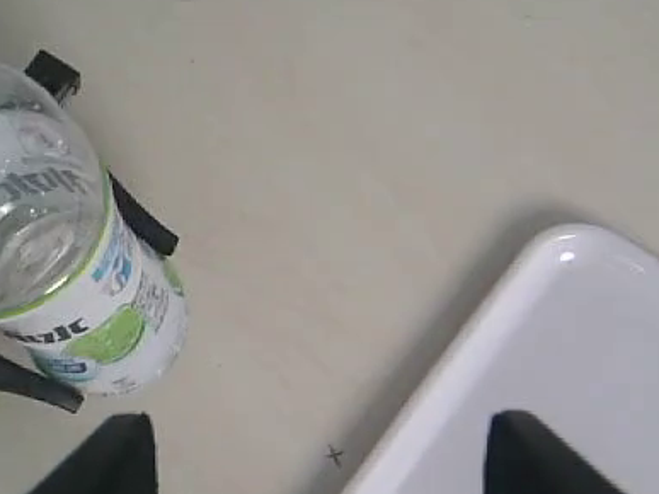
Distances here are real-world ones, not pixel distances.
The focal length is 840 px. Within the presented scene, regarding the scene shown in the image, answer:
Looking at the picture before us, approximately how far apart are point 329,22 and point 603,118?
15.6 cm

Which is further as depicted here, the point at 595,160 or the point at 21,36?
the point at 21,36

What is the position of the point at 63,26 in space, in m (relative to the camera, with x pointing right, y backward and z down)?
(-0.150, -0.472, -0.124)

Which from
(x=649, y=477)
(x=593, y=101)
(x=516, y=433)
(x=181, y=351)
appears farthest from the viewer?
(x=593, y=101)

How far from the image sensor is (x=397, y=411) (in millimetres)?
392

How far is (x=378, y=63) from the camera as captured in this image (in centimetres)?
45.7

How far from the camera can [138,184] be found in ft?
1.438

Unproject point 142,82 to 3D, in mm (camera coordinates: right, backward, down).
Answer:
(-103, -458, -90)

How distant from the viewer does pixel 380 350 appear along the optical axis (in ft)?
1.323

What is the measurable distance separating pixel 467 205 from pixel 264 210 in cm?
10.3

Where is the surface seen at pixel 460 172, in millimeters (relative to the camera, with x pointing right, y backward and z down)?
(67, -433, -38)

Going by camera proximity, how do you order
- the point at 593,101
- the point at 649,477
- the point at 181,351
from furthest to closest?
the point at 593,101, the point at 181,351, the point at 649,477

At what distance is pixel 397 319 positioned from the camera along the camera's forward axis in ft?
1.338

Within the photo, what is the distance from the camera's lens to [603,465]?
1.235ft

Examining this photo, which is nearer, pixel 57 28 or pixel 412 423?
pixel 412 423

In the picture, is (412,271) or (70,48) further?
(70,48)

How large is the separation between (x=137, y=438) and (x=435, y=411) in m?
0.293

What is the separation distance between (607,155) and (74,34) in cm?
29.6

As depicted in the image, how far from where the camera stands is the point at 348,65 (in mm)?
457

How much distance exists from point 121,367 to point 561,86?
0.267 m

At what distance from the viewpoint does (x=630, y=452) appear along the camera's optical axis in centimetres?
37.7

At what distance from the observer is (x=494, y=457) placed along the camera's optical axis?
112mm

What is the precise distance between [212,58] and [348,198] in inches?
4.44
